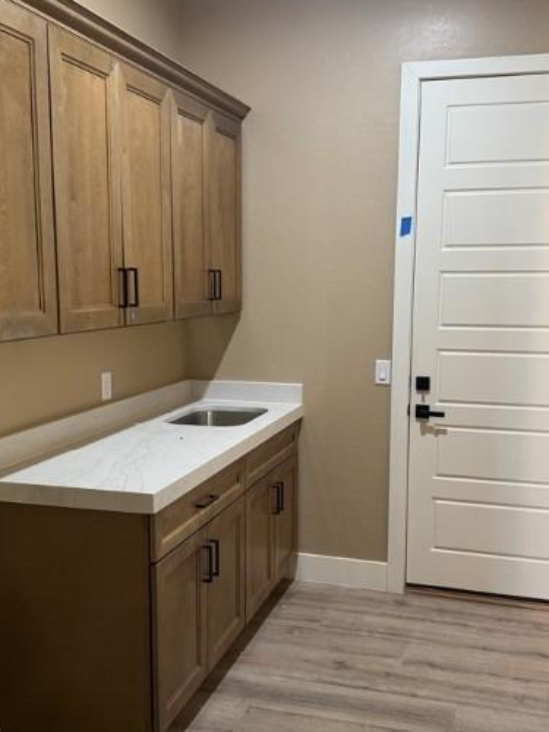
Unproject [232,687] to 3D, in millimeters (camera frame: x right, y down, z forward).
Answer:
(-163, 1235, 2837)

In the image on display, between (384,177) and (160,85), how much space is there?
1168 mm

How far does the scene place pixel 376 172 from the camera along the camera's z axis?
140 inches

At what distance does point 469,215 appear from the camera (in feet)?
11.3

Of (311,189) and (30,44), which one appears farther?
(311,189)

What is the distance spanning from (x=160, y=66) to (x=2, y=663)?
218 cm

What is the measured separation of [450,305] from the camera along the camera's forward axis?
3.51m

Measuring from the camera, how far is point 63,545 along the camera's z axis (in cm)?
231

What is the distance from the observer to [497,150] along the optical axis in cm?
338

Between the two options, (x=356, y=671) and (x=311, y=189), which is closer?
(x=356, y=671)

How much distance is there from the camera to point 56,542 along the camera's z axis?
2.31m

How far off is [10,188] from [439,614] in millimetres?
2624

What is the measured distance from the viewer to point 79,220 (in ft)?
7.94

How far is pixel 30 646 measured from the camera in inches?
93.3

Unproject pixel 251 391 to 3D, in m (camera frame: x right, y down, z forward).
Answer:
(-0.12, 0.13, 3.84)

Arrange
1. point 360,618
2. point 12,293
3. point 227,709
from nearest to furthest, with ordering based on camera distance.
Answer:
1. point 12,293
2. point 227,709
3. point 360,618

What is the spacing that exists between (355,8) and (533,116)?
967 millimetres

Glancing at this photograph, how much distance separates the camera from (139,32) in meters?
3.40

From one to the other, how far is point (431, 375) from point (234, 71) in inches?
69.7

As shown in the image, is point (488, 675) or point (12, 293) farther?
point (488, 675)

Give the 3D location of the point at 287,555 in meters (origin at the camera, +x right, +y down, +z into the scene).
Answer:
(0.07, 0.94, 3.69)

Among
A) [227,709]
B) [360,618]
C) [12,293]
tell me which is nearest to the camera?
[12,293]

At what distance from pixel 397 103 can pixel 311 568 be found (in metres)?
2.33
